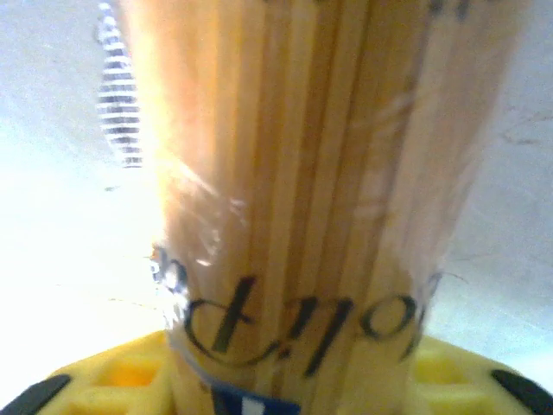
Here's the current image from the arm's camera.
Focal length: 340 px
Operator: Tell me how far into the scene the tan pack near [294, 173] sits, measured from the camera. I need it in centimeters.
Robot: 4.9
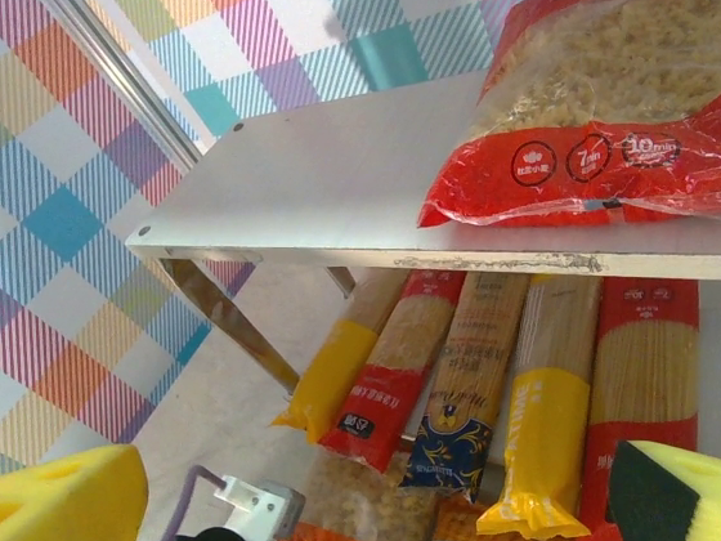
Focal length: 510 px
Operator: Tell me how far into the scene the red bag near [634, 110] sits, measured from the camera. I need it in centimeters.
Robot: 22.5
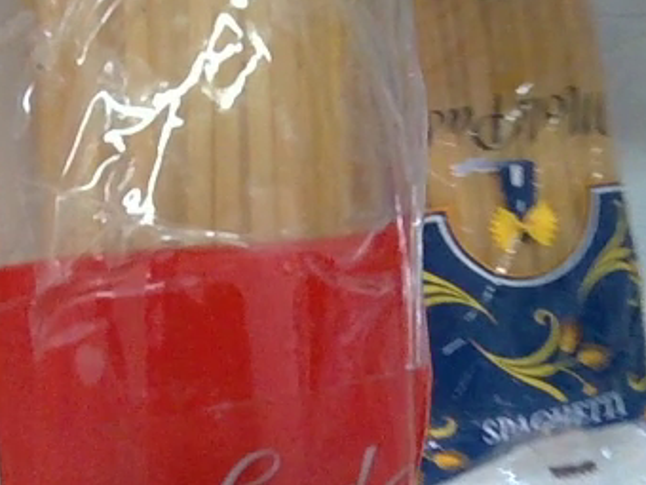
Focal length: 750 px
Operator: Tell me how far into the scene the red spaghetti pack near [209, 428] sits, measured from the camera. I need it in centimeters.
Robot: 5.1
